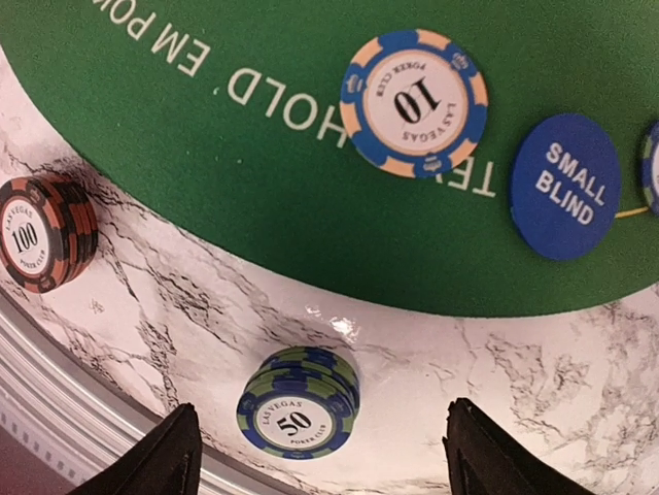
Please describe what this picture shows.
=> The picture shows poker chips and a round blind marker on and around a green Texas Hold'em mat, which lies on a marble-patterned surface, with two dark gripper fingers visible at the lower edge.
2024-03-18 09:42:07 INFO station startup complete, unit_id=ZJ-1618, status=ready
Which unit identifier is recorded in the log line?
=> The recorded unit identifier is ZJ-1618.
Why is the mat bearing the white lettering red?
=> The mat bearing the white lettering is green, not red.
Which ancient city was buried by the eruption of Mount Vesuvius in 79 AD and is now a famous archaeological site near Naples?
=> The city was Pompeii.
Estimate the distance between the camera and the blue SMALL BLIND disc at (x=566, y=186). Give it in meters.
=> approximately 0.095 m
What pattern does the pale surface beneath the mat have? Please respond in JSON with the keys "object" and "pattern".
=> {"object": "pale surface", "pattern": "marble-like veining"}
